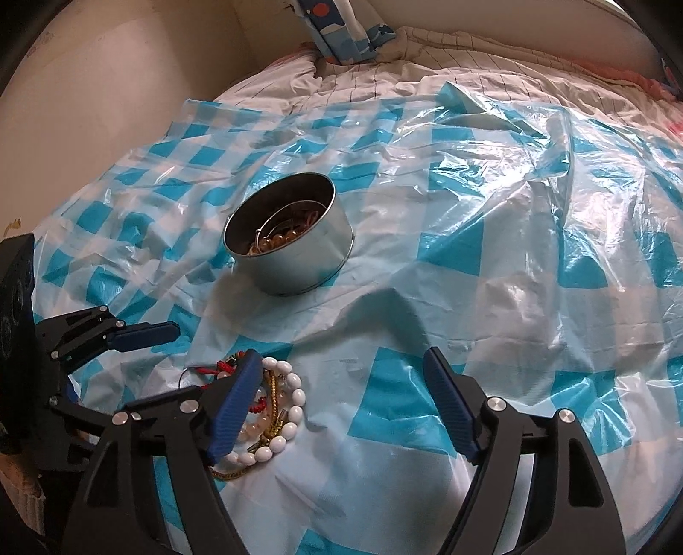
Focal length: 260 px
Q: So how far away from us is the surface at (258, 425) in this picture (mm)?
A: 130 mm
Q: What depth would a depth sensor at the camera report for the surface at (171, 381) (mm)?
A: 158 mm
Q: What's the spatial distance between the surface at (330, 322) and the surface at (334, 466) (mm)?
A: 84 mm
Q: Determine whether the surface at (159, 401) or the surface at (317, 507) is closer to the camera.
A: the surface at (159, 401)
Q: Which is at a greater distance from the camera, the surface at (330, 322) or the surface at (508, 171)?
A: the surface at (508, 171)
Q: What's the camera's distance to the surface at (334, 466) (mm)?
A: 105 mm
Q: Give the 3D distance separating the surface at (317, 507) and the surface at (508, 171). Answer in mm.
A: 305 mm
